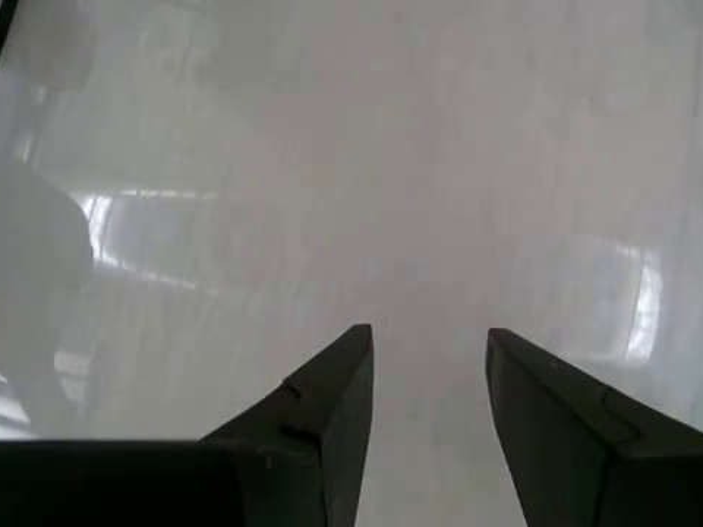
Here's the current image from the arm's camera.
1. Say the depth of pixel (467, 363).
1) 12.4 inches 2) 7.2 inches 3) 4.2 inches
2
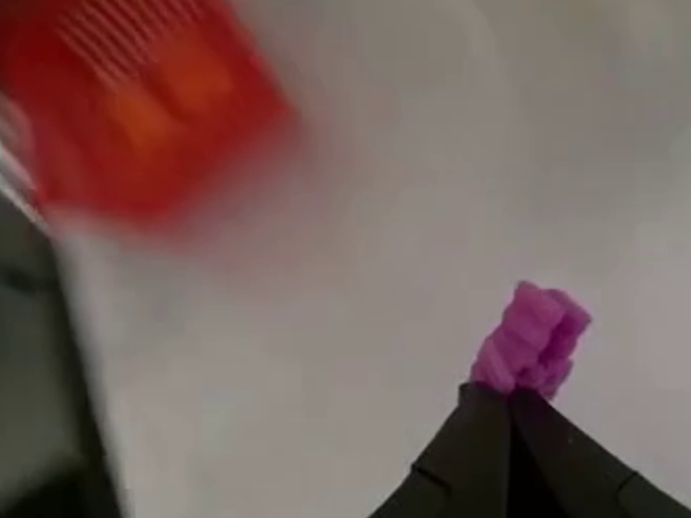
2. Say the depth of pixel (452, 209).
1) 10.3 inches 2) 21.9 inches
1
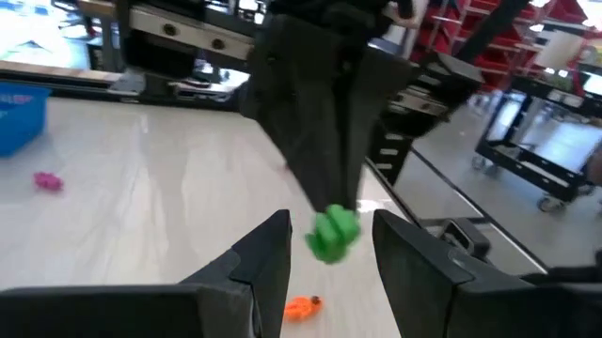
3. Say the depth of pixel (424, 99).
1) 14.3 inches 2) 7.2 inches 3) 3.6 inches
2
